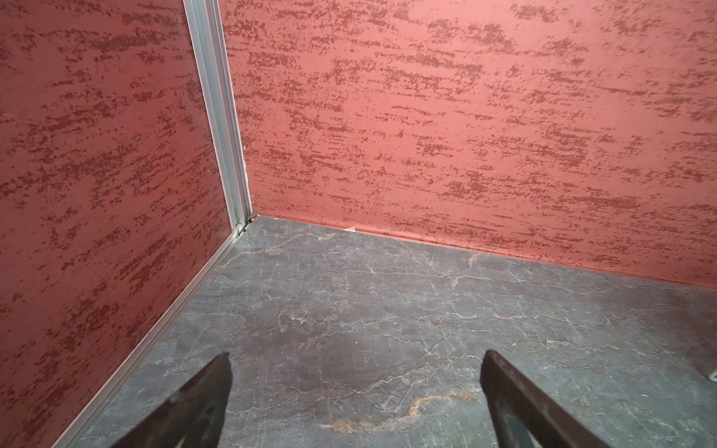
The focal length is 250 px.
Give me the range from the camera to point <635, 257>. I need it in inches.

18.8 in

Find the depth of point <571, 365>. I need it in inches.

12.7 in

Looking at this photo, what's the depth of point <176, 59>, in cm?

33.4 cm

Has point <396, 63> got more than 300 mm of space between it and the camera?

yes

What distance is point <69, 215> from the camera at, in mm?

239 mm

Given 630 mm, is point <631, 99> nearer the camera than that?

yes

